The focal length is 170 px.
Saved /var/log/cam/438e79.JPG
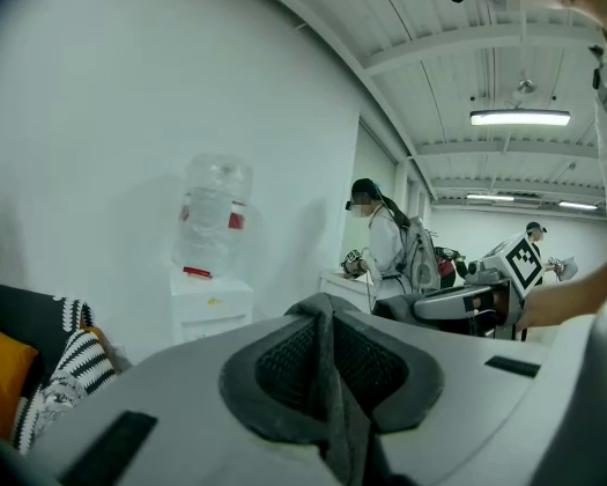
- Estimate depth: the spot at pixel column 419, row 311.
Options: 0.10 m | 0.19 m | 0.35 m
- 0.19 m
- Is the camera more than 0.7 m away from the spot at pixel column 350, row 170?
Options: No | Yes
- Yes
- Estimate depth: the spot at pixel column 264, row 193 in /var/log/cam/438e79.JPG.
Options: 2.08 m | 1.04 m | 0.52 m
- 1.04 m
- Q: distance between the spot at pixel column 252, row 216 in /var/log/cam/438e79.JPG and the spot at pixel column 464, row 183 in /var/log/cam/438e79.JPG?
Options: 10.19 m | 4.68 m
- 4.68 m
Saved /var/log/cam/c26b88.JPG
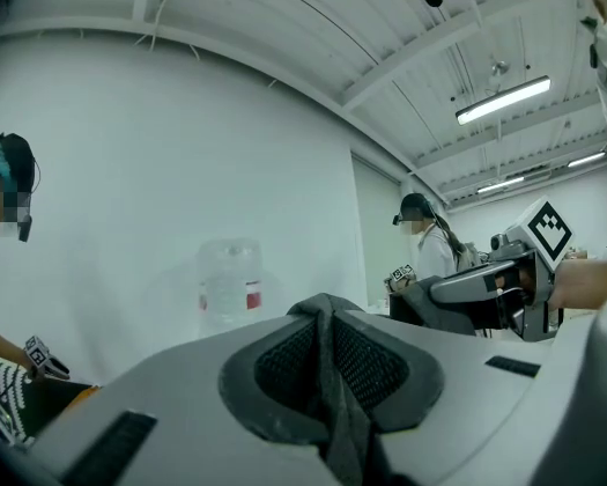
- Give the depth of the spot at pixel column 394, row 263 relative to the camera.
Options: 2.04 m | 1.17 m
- 2.04 m
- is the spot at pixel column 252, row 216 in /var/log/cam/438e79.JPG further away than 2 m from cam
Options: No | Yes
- No
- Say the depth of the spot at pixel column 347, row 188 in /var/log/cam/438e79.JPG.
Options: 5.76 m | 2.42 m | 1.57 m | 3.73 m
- 1.57 m
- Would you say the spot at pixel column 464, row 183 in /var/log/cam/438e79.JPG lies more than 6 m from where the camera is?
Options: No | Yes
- No
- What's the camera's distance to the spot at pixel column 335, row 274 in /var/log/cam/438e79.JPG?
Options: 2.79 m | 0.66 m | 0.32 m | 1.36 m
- 1.36 m
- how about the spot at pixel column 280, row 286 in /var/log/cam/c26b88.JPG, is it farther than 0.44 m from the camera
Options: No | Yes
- Yes
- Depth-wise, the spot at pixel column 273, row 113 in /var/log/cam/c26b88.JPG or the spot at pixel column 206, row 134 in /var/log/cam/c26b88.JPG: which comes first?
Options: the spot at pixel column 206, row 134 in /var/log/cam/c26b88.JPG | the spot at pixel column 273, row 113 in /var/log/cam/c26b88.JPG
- the spot at pixel column 206, row 134 in /var/log/cam/c26b88.JPG
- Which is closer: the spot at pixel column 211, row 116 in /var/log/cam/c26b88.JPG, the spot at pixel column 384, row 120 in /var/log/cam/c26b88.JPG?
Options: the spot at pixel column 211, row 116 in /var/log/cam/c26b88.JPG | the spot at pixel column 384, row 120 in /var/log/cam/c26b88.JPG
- the spot at pixel column 211, row 116 in /var/log/cam/c26b88.JPG
